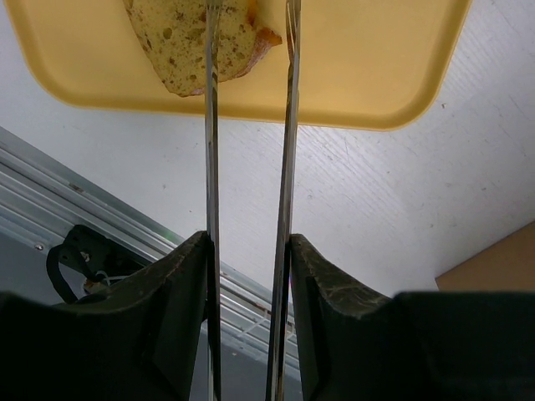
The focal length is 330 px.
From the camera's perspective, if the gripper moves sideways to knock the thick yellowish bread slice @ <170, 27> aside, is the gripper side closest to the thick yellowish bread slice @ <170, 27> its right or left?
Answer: left
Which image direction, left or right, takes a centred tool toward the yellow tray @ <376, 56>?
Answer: right
